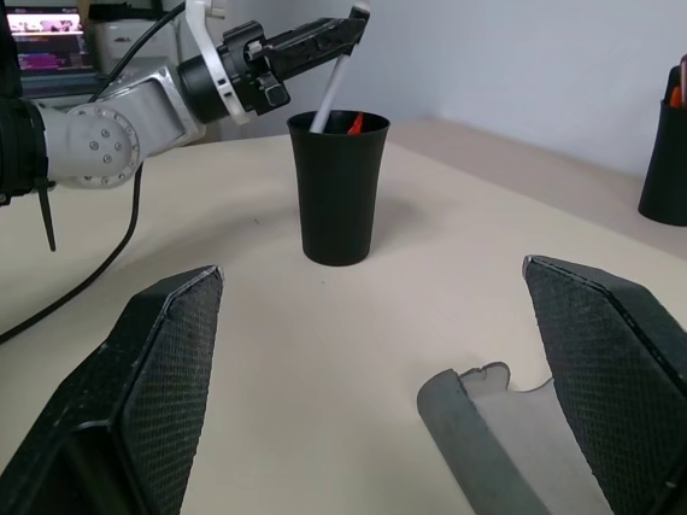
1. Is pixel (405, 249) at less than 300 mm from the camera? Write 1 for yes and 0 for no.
0
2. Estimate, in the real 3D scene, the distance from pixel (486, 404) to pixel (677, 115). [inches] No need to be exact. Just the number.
16
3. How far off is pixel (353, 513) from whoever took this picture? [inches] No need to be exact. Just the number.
8
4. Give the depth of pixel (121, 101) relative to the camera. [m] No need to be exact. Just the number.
0.32
